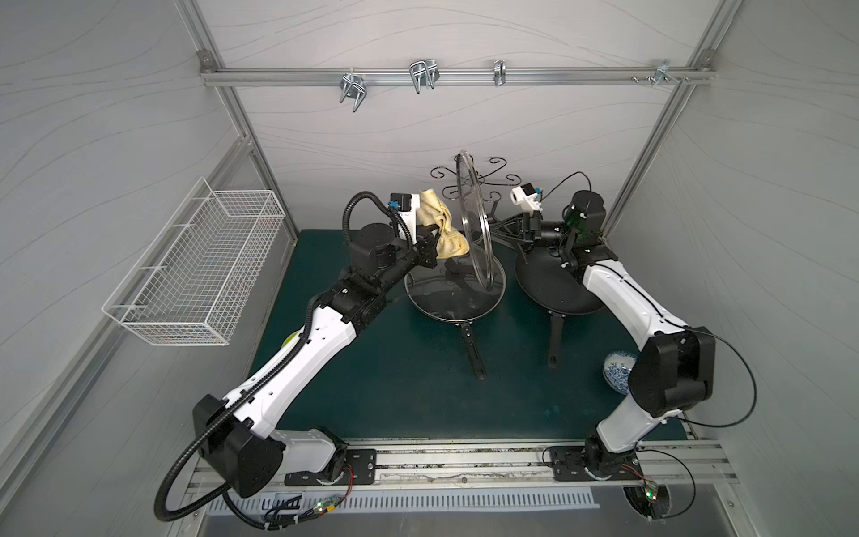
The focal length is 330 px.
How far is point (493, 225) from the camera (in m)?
0.689
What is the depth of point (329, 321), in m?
0.487
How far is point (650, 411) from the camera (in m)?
0.490
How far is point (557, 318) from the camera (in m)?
0.917
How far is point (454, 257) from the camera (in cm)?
67.9
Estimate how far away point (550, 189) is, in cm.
72.3
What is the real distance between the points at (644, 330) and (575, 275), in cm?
17.8
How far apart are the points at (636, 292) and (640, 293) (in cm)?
0.6
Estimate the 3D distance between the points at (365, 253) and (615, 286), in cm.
42.4
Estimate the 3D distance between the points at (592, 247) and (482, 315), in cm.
36.4
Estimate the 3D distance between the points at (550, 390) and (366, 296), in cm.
59.7
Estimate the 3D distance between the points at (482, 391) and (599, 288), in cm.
44.1
